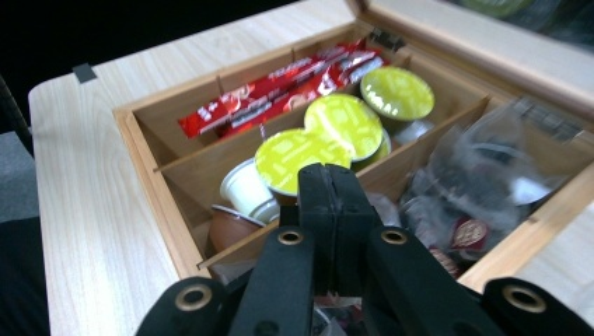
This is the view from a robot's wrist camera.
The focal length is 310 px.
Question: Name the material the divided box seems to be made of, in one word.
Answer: Wood

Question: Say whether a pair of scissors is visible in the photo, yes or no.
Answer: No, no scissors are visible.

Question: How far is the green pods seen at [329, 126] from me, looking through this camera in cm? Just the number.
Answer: 19.9

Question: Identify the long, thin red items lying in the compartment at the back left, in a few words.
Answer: Red stick packets

